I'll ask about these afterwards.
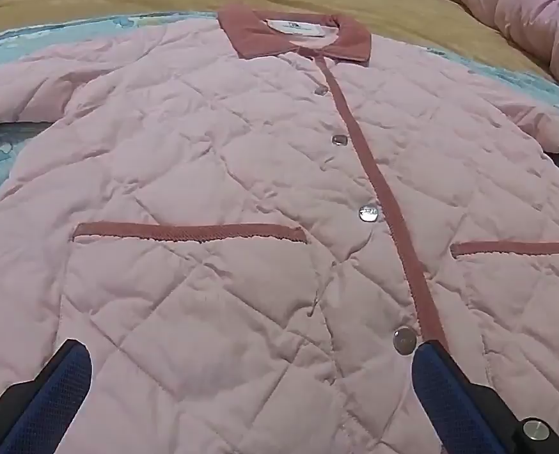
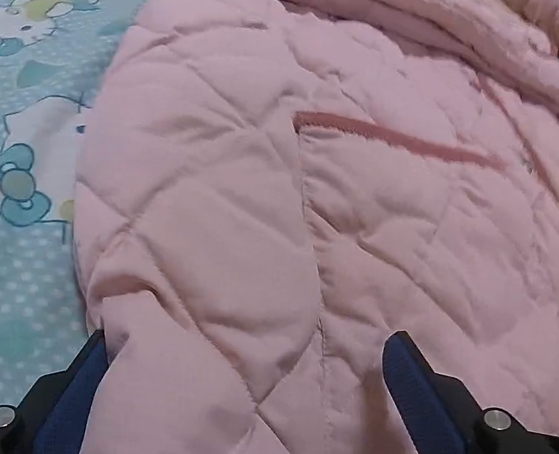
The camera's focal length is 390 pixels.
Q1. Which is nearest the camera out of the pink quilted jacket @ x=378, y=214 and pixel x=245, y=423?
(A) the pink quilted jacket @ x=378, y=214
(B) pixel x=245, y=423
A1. B

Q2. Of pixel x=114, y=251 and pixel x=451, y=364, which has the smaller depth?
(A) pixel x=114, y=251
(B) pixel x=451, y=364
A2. A

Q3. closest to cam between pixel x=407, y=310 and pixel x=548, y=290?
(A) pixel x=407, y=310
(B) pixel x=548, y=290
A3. A

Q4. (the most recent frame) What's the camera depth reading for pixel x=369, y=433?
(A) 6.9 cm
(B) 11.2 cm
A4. B

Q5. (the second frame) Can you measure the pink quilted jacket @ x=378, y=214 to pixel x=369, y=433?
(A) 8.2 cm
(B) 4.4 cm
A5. A

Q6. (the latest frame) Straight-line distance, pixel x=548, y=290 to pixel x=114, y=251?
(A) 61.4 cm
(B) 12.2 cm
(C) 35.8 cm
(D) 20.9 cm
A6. D

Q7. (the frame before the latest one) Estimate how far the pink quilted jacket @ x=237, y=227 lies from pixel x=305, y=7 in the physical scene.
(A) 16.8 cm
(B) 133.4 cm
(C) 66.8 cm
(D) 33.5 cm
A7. C

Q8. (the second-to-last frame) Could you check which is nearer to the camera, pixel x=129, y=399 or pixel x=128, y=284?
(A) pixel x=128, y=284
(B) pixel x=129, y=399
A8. B

